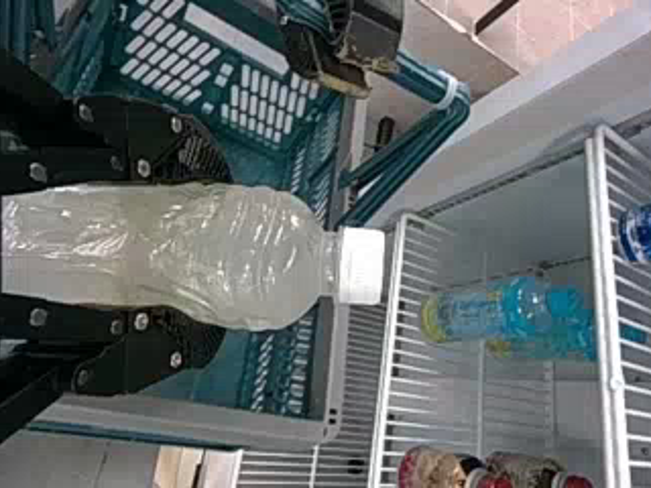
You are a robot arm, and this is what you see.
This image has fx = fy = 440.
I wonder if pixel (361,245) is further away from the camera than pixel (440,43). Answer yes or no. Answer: no
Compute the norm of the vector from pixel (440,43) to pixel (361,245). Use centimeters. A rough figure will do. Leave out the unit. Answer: 127
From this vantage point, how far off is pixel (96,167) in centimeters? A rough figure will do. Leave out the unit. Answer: 13
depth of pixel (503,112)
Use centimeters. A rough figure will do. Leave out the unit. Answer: 40
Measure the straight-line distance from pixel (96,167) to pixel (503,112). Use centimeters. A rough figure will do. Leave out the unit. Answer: 37
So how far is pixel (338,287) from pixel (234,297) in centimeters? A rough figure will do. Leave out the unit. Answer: 4
